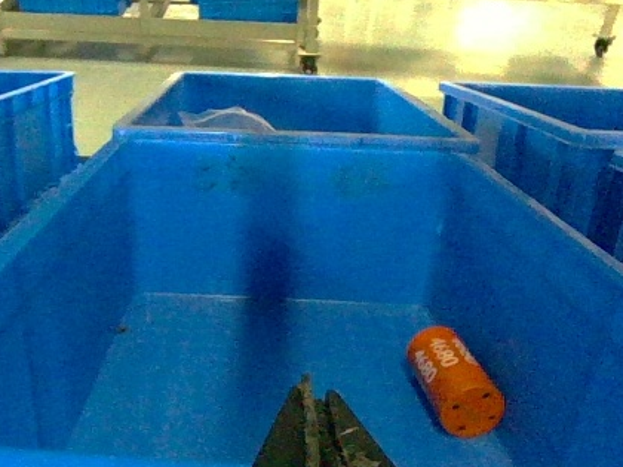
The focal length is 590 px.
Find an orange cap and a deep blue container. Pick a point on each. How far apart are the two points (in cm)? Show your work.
Orange cap: at (466, 401), depth ≈ 39.6 cm
Deep blue container: at (54, 433), depth ≈ 36.2 cm
Difference in the image plane ≈ 26.6 cm
Depth difference = 39.6 - 36.2 = 3.4 cm
Total distance = sqrt(difference in the image plane^2 + depth difference^2) = sqrt(26.6^2 + 3.4^2) = 26.8 cm
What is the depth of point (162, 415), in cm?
43.0
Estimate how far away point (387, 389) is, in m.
0.469
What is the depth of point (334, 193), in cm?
54.8
